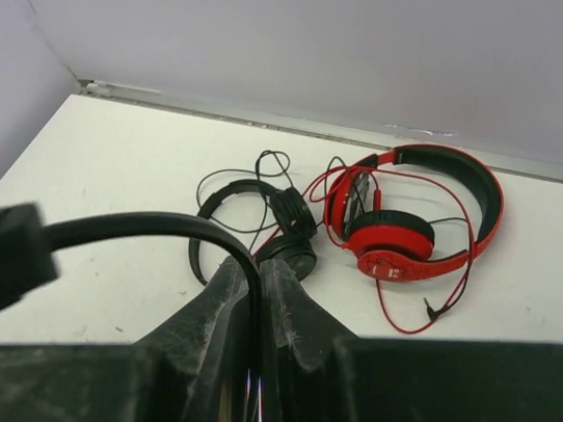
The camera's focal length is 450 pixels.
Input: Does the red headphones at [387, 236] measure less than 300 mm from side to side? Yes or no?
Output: yes
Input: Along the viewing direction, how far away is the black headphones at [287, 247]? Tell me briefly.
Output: About 500 mm.
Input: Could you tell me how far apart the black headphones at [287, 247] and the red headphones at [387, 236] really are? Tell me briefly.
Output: I'd say 110 mm.
